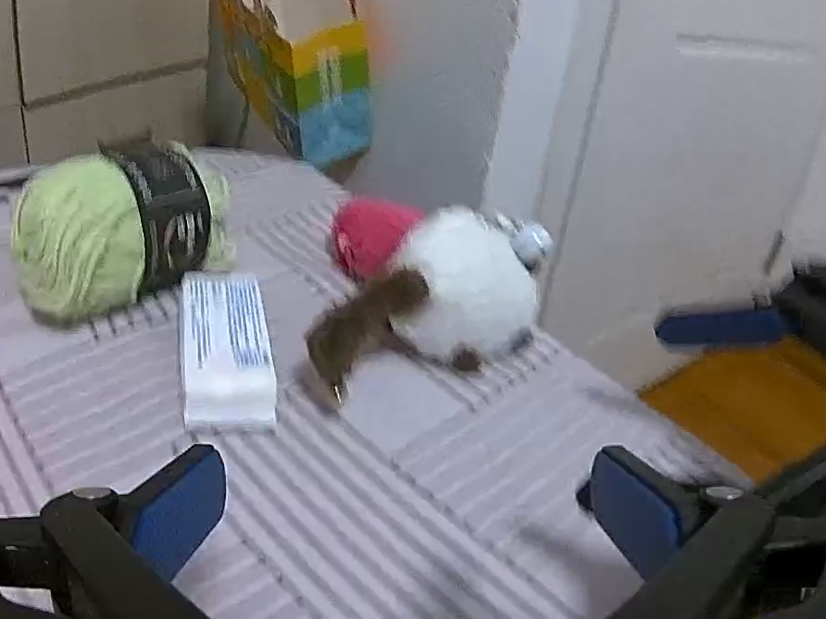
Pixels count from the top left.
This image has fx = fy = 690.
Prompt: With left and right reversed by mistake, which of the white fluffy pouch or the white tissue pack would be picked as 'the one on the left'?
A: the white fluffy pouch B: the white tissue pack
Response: A

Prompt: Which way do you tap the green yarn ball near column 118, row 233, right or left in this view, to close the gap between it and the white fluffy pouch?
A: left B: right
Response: B

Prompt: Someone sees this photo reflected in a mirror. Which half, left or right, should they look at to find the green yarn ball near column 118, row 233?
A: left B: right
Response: B

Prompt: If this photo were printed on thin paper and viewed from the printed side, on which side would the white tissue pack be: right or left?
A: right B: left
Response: B

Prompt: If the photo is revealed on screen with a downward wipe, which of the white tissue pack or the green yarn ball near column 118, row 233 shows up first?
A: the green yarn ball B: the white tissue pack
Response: A

